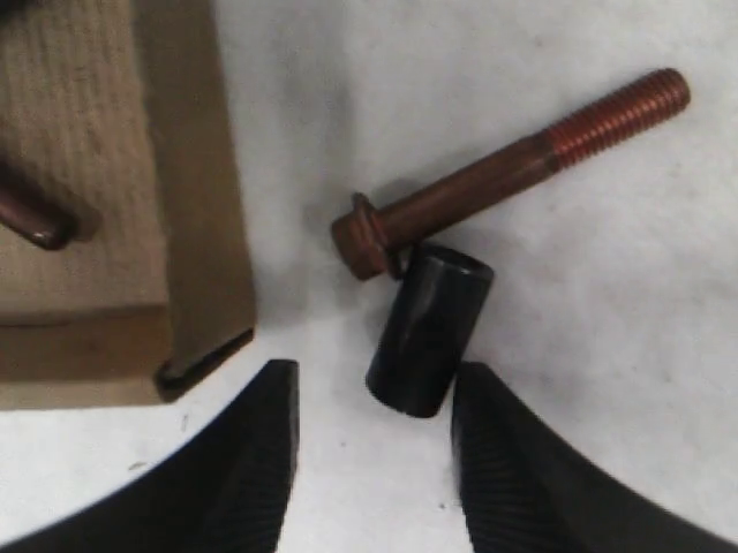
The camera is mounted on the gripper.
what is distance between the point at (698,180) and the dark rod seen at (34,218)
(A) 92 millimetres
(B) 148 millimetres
B
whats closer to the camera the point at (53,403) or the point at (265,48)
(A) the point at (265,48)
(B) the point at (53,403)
B
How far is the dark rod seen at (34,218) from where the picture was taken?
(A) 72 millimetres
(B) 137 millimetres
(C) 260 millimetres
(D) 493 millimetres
B
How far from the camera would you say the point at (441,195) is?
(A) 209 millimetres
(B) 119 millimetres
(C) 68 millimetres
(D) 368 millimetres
B
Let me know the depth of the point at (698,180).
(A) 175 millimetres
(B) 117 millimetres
B
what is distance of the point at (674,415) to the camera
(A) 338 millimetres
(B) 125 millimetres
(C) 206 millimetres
B
